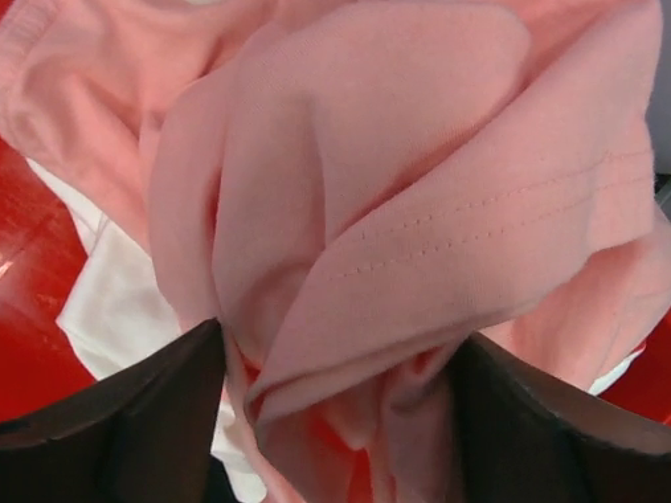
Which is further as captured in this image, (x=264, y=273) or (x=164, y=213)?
(x=164, y=213)

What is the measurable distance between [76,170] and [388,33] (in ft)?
0.379

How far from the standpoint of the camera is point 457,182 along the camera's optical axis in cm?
10.8

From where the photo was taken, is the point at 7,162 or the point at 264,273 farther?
the point at 7,162

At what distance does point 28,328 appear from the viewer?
24.7 centimetres

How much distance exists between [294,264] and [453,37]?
0.062m

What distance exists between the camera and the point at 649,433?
6.8 cm

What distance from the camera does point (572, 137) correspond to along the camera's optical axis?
0.112 meters

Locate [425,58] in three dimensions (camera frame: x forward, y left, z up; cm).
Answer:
(11.3, -1.9, 4.1)

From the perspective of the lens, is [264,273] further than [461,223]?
Yes

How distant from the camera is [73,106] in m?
0.164

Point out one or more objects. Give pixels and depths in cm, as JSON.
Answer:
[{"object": "crumpled pale pink t-shirt", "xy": [393, 209], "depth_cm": 10.9}]

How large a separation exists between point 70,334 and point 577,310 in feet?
0.630

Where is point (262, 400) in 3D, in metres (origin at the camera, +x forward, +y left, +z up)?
(0.121, 0.017, -0.035)

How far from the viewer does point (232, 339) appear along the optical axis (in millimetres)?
139

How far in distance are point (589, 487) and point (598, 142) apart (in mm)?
81

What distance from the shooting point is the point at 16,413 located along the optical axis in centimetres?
25.3

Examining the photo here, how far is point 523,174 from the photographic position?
10.9 centimetres
